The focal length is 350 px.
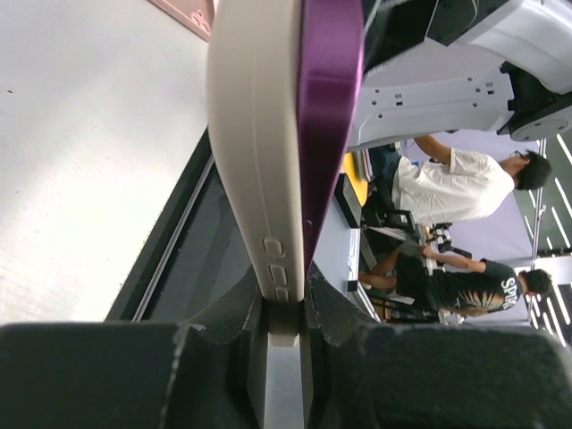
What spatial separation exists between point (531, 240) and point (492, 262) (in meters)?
1.065

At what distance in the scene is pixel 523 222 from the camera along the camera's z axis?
3476 mm

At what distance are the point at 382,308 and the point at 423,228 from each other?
836 millimetres

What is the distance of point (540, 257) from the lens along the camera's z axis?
11.535 feet

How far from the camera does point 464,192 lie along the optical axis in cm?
184.3

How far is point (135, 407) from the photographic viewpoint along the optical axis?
29 mm

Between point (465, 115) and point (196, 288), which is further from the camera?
point (465, 115)

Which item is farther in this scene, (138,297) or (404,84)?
(404,84)

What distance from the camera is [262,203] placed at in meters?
0.064

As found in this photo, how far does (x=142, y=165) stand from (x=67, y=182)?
7.7cm

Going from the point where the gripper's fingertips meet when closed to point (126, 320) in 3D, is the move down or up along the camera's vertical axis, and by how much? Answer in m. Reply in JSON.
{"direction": "down", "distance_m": 0.066}

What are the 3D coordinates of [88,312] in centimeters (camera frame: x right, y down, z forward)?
(-14.9, 6.9, 25.9)

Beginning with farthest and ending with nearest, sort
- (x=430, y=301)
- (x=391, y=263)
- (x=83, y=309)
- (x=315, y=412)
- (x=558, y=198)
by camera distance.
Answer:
(x=558, y=198) → (x=391, y=263) → (x=430, y=301) → (x=83, y=309) → (x=315, y=412)

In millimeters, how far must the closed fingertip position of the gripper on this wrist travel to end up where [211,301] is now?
258

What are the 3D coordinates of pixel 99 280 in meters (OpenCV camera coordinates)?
(-0.146, 0.047, 0.271)

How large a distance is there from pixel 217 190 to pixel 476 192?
177.1 centimetres

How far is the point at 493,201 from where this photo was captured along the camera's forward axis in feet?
6.158

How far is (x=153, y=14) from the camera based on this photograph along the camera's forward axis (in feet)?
1.202

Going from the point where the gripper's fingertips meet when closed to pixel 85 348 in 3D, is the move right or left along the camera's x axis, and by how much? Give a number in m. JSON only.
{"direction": "left", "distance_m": 0.017}

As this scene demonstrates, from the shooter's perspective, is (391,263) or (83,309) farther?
(391,263)

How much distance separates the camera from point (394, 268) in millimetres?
3105

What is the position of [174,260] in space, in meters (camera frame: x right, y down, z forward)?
(-0.112, 0.040, 0.347)

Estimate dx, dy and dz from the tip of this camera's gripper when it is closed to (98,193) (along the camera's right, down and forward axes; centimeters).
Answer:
(-15.1, -3.9, 13.1)

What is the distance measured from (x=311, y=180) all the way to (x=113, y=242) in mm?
271

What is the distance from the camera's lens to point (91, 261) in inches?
10.52

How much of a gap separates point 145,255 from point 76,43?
183mm

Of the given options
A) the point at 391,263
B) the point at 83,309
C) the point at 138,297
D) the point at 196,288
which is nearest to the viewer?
the point at 83,309
